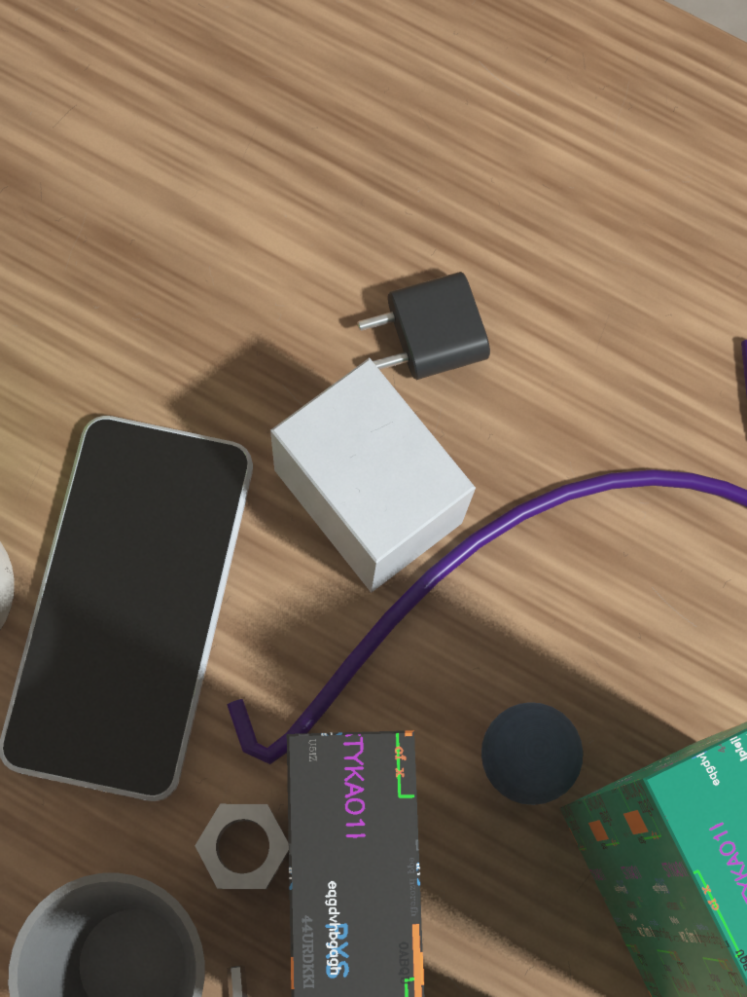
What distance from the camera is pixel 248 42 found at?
27.93 inches

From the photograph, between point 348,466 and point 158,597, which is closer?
point 348,466

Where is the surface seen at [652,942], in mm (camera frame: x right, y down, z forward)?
(101, 160, 563)

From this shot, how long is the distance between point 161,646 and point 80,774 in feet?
0.195

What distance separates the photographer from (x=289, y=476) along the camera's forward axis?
25.03 inches

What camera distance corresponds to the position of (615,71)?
712 millimetres

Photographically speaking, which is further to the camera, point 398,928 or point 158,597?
point 158,597

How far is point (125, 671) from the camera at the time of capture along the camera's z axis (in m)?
0.629

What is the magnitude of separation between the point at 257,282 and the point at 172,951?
11.07 inches

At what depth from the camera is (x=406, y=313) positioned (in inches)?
25.99

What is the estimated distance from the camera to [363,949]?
444 millimetres

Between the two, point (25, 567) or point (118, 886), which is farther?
point (25, 567)

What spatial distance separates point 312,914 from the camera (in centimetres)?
44.5

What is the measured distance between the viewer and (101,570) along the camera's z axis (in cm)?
63.9

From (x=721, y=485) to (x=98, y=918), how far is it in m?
0.308

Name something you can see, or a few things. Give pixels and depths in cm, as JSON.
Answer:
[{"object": "phone", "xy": [127, 609], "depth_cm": 63.6}, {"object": "nut", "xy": [214, 835], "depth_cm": 60.6}]

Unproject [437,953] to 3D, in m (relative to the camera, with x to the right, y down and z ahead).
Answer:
(0.025, 0.179, 0.615)

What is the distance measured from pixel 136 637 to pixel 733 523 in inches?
10.02
